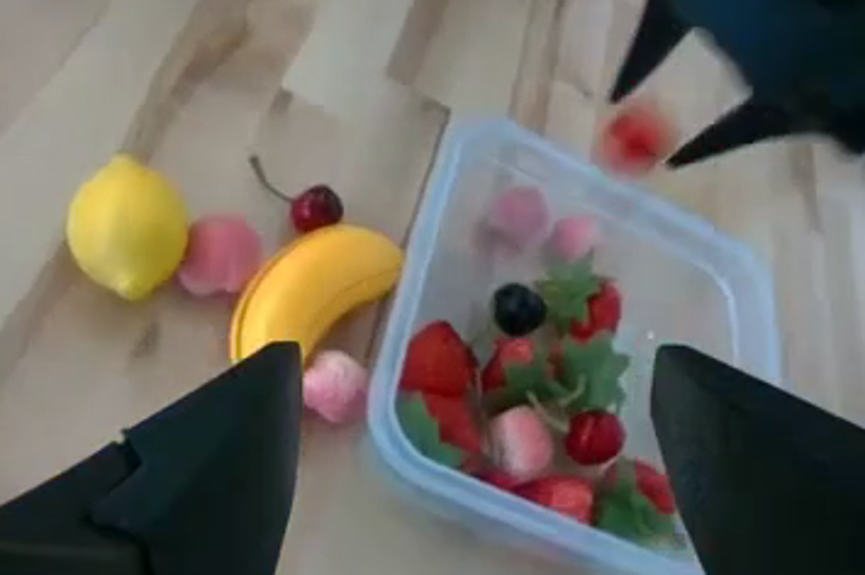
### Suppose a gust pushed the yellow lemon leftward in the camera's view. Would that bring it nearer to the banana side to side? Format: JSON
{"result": "no"}

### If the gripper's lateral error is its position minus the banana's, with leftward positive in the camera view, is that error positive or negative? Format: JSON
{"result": "negative"}

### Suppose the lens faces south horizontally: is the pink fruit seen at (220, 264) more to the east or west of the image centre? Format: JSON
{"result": "east"}

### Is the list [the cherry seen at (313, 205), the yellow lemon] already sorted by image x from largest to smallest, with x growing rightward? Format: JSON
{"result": "yes"}

